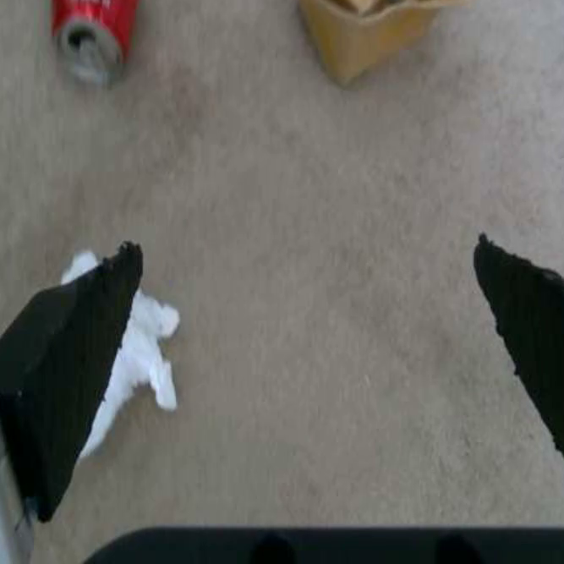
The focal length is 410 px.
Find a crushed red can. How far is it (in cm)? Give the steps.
Location: (93, 7)
Edges: (51, 20), (134, 20)
Size in pixels = 134 - 51 = 83 px
True size ≈ 6.4 cm
Depth = focal length × true size / size in pixels = 410 × 6.4 / 83 = 31.6 cm
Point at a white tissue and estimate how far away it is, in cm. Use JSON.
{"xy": [141, 353], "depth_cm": 28.8}
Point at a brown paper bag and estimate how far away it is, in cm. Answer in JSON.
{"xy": [379, 14], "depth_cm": 35.3}
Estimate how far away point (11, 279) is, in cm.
30.5
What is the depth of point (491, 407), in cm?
34.6
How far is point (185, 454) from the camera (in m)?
0.294
